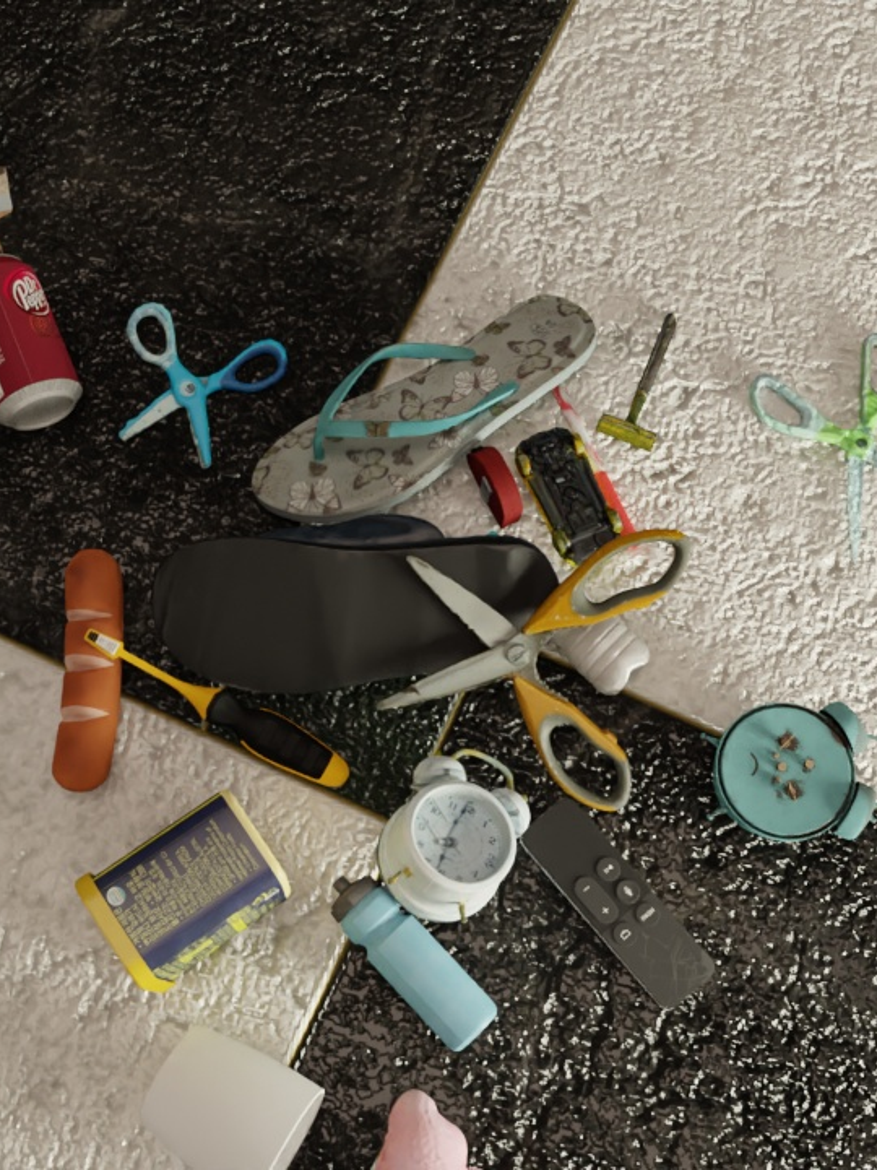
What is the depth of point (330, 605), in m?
0.954
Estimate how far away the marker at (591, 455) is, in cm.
104.6
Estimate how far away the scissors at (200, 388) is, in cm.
106.7
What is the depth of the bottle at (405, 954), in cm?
94.9
